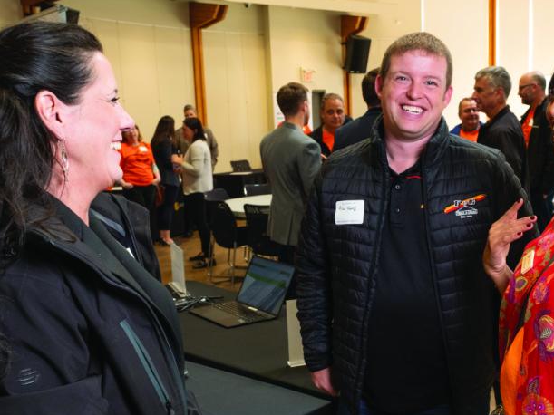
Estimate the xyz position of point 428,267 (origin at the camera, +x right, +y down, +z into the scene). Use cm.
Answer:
(43, 17, 167)

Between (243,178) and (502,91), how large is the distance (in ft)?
17.4

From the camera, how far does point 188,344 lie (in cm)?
238

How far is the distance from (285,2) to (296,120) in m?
6.77

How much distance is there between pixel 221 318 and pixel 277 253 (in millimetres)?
2284

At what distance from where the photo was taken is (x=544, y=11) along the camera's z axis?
12.5 meters

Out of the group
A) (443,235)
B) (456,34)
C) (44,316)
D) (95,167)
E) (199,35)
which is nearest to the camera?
(44,316)

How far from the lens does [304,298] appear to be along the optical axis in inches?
75.0

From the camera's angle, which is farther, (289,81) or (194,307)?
(289,81)

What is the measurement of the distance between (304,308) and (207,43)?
903 cm

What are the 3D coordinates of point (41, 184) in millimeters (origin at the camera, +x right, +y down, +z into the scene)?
(-388, -38, 1014)

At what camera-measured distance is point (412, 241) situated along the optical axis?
1.69m

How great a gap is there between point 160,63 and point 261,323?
307 inches

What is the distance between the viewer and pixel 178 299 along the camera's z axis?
2.90 metres

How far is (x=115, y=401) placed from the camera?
1003 mm

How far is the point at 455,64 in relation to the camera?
39.5 feet

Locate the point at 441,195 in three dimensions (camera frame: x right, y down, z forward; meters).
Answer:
(0.47, -0.03, 1.68)

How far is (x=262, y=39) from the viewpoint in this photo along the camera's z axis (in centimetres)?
1106

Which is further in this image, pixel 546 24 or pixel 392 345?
pixel 546 24

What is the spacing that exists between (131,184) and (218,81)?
12.5 ft

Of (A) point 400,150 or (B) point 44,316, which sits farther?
(A) point 400,150

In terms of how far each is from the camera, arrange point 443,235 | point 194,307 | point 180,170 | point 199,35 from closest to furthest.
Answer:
point 443,235
point 194,307
point 180,170
point 199,35

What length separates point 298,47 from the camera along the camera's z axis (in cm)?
1130
